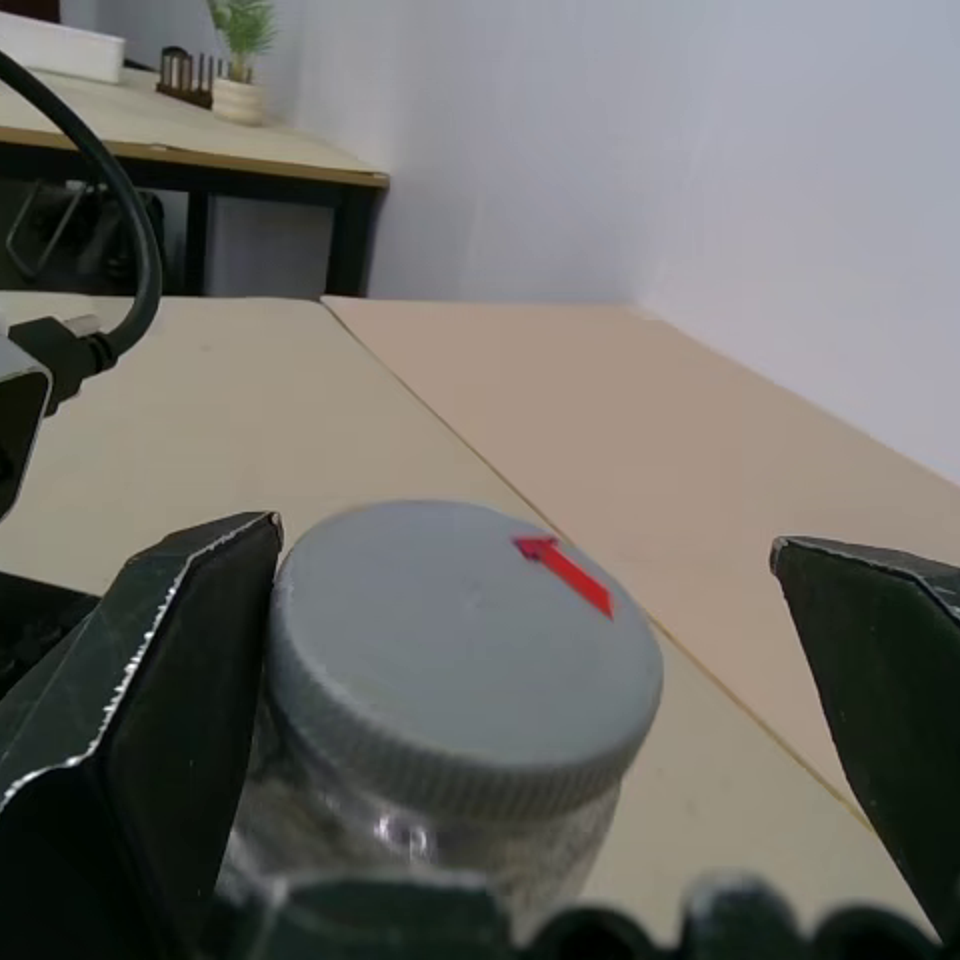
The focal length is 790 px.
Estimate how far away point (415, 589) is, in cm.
8.8
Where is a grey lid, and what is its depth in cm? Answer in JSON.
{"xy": [439, 665], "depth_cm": 7.8}
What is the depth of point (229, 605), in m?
0.080
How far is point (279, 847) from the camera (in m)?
0.086
